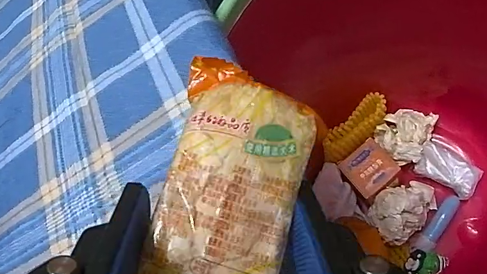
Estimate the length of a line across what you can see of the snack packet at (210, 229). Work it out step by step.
Actual size ≈ 3.8 cm
Edge pixels: (154, 214), (284, 251)
Apparent size = √((284 − 154)² + (251 − 214)²) = 135 px
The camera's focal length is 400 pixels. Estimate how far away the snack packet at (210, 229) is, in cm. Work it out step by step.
Depth = focal length × actual size ÷ apparent size = 400 × 3.8 ÷ 135 = 11.3 cm
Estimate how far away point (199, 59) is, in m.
0.141
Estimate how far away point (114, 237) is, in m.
0.090
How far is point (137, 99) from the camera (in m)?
0.198
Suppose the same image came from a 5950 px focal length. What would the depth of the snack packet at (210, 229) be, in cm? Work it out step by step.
Depth = focal length × actual size ÷ apparent size = 5950 × 3.8 ÷ 135 = 167.5 cm
